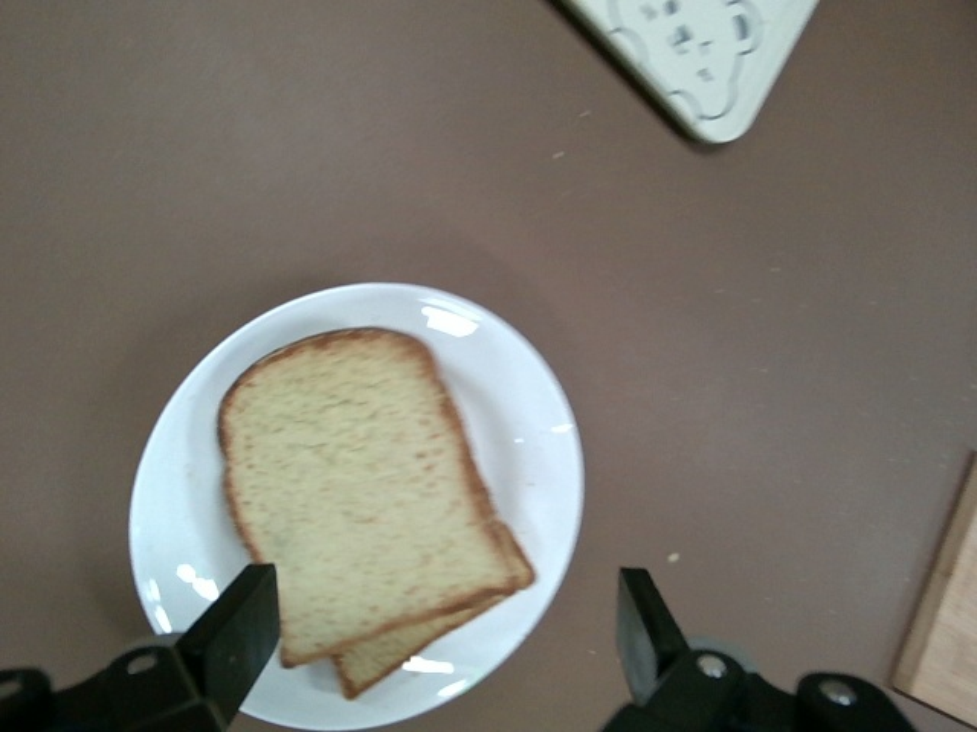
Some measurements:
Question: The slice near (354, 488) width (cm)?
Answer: 11.6 cm, roughly.

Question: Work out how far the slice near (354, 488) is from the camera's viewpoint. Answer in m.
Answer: About 0.280 m from the camera.

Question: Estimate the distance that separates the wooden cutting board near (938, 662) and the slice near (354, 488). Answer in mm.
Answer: Approximately 579 mm.

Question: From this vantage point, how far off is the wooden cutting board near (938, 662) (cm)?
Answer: I'd say 53.7 cm.

